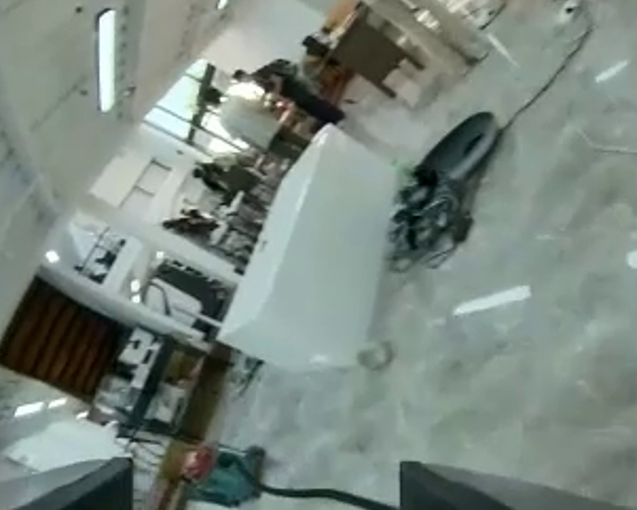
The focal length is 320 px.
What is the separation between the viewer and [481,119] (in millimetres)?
1548

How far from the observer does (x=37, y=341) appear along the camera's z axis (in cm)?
320.1

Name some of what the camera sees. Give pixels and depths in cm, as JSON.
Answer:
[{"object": "vacuum cleaner", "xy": [227, 483], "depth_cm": 156.5}]

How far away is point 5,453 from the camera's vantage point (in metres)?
2.69

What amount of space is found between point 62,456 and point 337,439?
5.70 meters

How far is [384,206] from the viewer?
6.741 feet

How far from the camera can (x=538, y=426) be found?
0.73m

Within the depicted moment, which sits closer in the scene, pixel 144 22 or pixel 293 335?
pixel 293 335

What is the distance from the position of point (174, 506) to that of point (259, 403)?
1672 mm

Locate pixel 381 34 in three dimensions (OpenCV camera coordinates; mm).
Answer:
(645, -2055, 2807)

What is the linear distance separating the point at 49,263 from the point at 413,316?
4117mm

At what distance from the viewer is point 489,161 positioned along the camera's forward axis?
1473 mm

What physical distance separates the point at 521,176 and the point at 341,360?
3.823 feet

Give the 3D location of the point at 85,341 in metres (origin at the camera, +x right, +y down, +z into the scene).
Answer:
(-3.642, 1.291, 4.068)

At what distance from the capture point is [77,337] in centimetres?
393.4

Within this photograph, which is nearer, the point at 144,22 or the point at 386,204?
the point at 386,204

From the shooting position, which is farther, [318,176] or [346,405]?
[318,176]

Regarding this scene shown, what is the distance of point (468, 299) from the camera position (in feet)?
3.92
